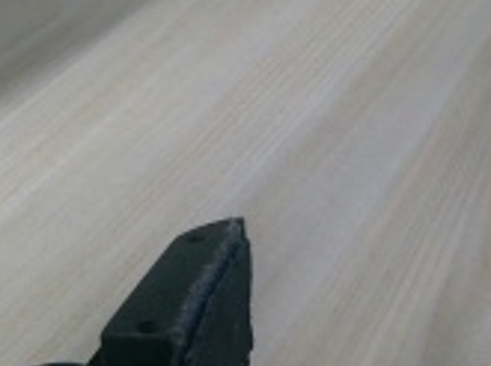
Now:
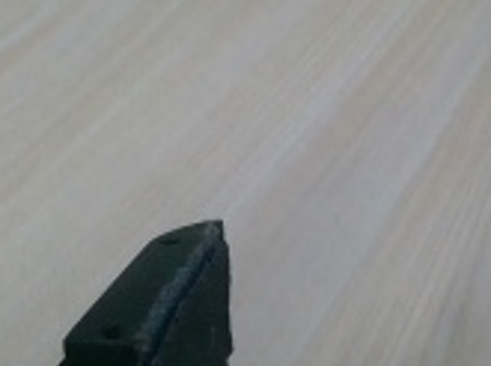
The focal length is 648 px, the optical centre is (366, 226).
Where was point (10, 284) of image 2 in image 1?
[33, 255]
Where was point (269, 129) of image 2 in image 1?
[271, 118]
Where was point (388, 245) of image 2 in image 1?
[380, 222]
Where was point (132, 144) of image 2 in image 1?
[145, 131]
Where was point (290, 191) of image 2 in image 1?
[290, 174]
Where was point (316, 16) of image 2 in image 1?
[318, 15]
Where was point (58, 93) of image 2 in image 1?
[77, 86]
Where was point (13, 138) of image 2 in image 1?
[36, 126]
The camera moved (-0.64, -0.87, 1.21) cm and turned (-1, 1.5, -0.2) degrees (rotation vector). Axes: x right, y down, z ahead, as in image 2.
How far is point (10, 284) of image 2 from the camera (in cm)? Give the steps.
Same point in image 1: (33, 255)
Lens distortion: small
Corrected for the turn = (33, 255) rotated by (1, -1.5, 0.2) degrees = (11, 243)
Shift in y = 243 - 284 = -41 px
Pixels from centre = 243 - 226 = 17 px
Depth = (focal length * move down - pixels from centre * move ahead) / shift = (648 * (-0.87) - 17 * 1.21) / (-41) = (-563.76 - 20.57) / (-41) = -584.33 / (-41) = 14.3 cm
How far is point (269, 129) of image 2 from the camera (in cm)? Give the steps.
Same point in image 1: (271, 118)
Lens distortion: small
Corrected for the turn = (271, 118) rotated by (1, -1.5, 0.2) degrees = (254, 105)
Shift in y = 105 - 129 = -24 px
Pixels from centre = 105 - 226 = -121 px
Depth = (focal length * move down - pixels from centre * move ahead) / shift = (648 * (-0.87) - (-121) * 1.21) / (-24) = (-563.76 - (-146.41)) / (-24) = -417.35 / (-24) = 17.4 cm
